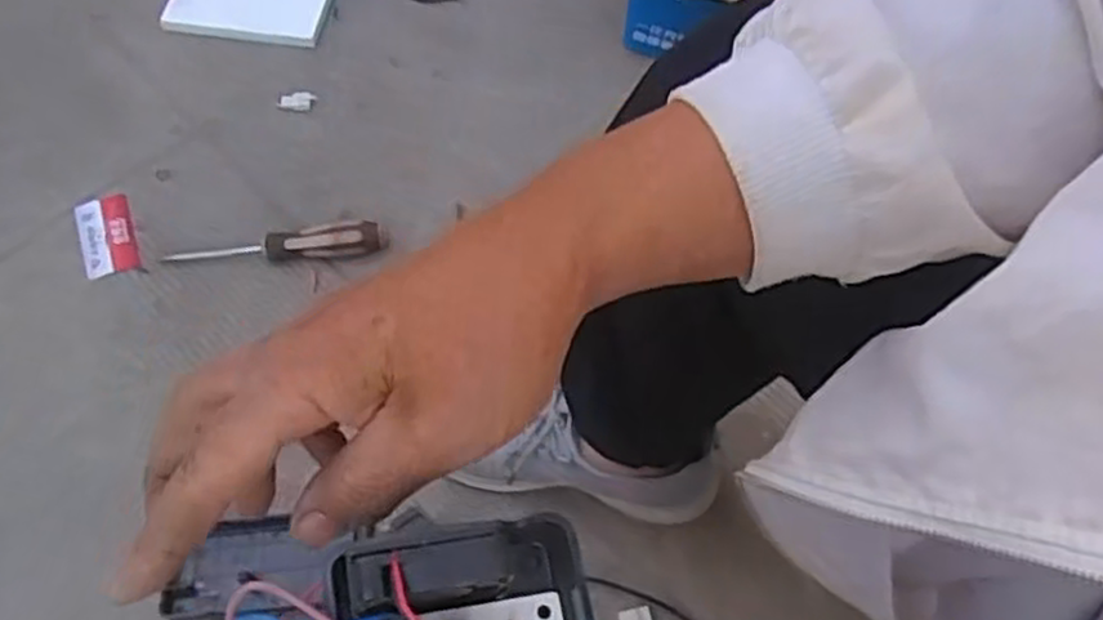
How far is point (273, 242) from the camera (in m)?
0.84
